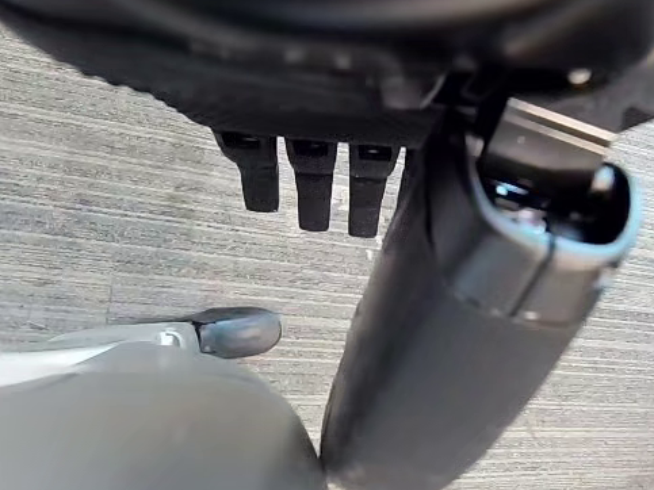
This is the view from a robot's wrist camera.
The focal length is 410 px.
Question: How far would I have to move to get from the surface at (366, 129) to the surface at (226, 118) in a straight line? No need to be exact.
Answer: 3 centimetres

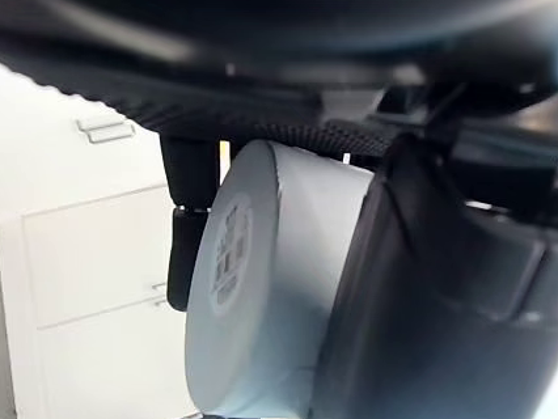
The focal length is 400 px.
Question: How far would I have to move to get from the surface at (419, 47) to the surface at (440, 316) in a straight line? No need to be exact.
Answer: 4 centimetres

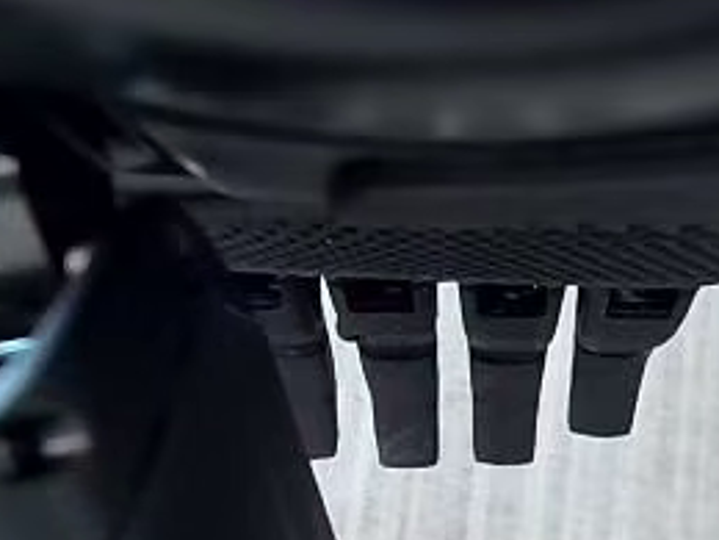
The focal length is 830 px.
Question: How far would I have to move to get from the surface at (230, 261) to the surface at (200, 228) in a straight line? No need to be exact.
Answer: 1 centimetre

